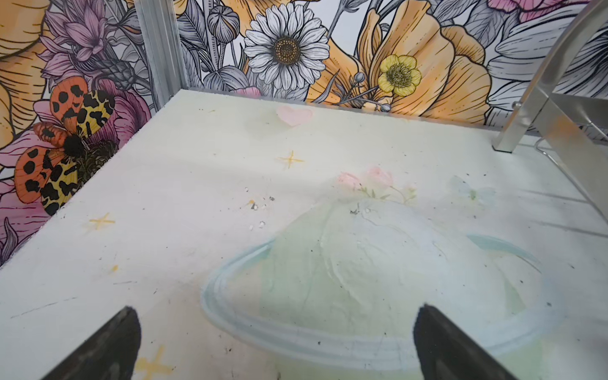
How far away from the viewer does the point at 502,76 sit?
0.40 meters

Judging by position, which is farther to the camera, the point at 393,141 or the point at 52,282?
the point at 393,141

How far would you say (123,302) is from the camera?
0.20m

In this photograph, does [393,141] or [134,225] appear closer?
[134,225]

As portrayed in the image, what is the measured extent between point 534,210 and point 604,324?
0.337ft

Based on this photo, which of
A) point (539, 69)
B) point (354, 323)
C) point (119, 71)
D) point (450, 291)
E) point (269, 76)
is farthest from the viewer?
point (269, 76)

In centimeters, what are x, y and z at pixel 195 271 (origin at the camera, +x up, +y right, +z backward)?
(-6.0, -8.8, -22.7)

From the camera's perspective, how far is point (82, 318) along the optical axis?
7.69 inches

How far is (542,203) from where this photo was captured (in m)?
0.32

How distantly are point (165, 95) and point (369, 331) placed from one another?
17.33 inches

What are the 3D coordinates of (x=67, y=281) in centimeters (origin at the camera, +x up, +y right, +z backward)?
(-6.6, -18.3, -21.0)

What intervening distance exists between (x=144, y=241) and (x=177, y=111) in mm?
207

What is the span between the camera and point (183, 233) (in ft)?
0.82

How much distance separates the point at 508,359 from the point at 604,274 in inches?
5.10

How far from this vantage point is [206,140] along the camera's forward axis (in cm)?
34.3

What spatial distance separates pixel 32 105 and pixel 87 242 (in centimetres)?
14.4

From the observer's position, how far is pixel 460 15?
1.171 ft

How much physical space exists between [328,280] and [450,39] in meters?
0.34

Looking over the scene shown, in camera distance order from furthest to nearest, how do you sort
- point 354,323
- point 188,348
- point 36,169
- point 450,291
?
point 36,169
point 450,291
point 354,323
point 188,348

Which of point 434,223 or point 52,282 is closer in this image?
point 52,282

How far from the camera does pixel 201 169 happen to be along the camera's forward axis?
12.12 inches

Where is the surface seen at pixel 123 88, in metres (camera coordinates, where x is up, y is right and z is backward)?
(0.132, -0.252, -0.366)

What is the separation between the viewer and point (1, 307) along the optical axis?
193mm
